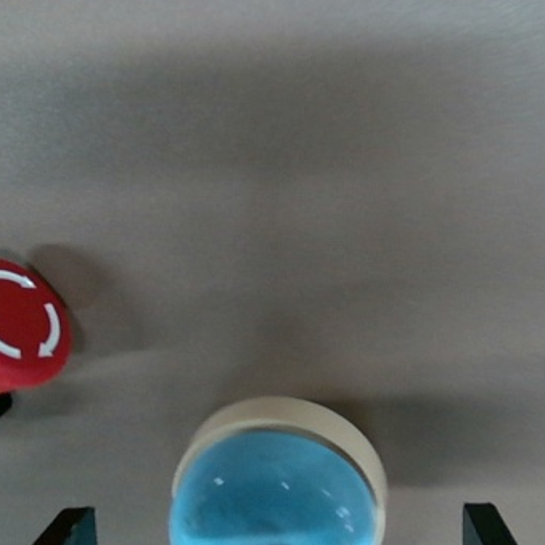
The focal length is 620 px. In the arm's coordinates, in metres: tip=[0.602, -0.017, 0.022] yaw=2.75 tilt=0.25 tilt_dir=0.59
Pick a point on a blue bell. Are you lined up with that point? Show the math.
Blue bell: pixel (277, 521)
Spot straight below the gripper: (279, 516)
Gap right in the image ≈ 0.000 m
Gap up in the image ≈ 0.002 m
Image right, in the arm's axes = (cos(yaw), sin(yaw)) = (cos(2.75), sin(2.75)) = (-0.924, 0.382)
Image up, in the arm's axes = (-sin(yaw), cos(yaw)) = (-0.382, -0.924)
Move = gap right × image right + gap up × image up = 0.000 × (-0.924, 0.382) + 0.002 × (-0.382, -0.924) = (-0.001, -0.002) m
Goal = tip + move = (0.602, -0.017) + (-0.001, -0.002) = (0.601, -0.019) m
Length of the move = √((-0.001)² + (-0.002)²) = 0.002 m
Lined up (within 0.02 m)? 0.002 < 0.02, so yes
